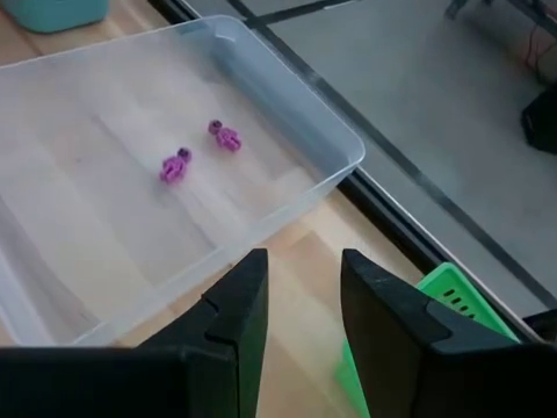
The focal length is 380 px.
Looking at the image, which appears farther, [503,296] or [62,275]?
[503,296]

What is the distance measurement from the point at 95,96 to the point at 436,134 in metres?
1.801

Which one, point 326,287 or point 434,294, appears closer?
point 434,294

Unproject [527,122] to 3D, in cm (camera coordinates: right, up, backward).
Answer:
(134.0, 46.5, -203.0)

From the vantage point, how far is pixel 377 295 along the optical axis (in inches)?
3.12

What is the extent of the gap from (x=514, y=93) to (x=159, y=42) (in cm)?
251.2

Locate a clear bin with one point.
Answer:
(45, 221)

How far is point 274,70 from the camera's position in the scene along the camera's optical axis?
1.085 feet

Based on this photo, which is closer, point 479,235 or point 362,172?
point 362,172

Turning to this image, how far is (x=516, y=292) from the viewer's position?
1.456 meters

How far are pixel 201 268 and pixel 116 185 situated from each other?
0.103 m

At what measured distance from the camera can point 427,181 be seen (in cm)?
164.7

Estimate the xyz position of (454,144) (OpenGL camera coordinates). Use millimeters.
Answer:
(855, 313, -1839)

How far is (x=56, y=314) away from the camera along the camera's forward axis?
0.770ft

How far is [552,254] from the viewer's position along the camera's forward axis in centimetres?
161.5

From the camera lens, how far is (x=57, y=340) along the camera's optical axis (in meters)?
0.227

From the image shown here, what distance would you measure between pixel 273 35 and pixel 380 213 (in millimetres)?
1814

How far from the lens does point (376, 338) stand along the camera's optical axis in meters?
0.080
